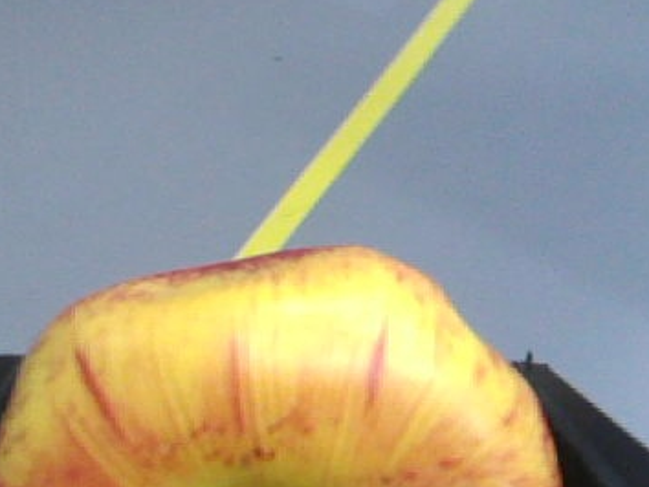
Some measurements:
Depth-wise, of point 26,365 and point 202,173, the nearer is point 26,365.
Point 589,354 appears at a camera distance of 1.34 m.
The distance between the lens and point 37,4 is 1.99 m.
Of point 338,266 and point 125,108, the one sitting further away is point 125,108.
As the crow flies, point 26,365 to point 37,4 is 2.07 m.
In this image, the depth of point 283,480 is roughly 0.09 m.
